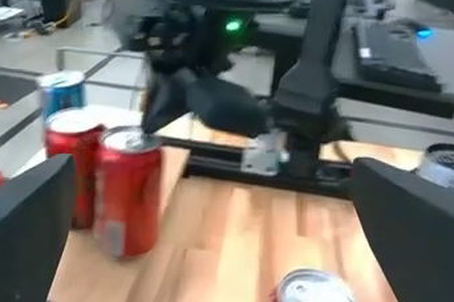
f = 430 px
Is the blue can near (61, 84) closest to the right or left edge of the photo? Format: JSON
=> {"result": "left"}
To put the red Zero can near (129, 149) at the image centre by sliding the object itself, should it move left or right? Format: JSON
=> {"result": "right"}
